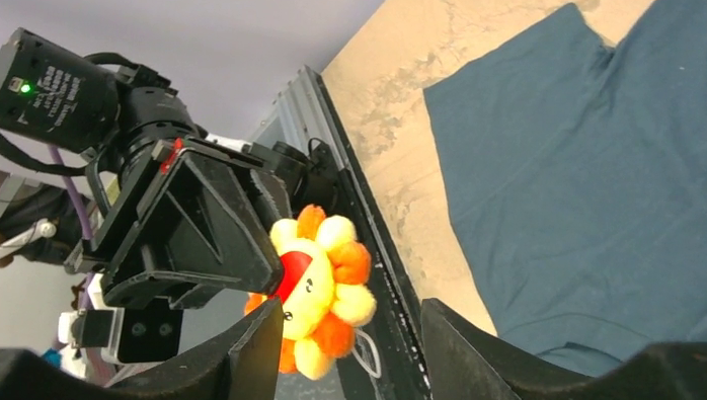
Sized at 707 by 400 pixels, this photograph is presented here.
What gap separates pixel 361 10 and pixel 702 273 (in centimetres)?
61.1

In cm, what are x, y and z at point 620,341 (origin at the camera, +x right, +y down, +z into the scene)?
(20.7, 11.0, 33.7)

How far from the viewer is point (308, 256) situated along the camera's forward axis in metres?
0.176

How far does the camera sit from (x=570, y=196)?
1.321 feet

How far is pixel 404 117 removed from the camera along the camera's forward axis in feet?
1.944

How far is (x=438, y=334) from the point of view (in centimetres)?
10.9

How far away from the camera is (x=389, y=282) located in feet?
1.714

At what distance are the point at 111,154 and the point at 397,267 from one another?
33.8 centimetres

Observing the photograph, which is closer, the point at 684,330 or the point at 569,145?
the point at 684,330

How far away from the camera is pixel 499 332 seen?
0.407 metres

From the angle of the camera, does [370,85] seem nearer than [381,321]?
No

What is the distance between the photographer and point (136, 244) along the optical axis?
230mm

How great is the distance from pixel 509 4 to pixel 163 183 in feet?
1.554

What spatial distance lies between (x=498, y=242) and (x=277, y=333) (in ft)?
1.168

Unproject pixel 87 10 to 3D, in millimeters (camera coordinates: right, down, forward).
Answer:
(-386, -275, 632)

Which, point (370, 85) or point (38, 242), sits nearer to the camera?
point (370, 85)

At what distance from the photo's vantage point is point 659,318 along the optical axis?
32.7cm
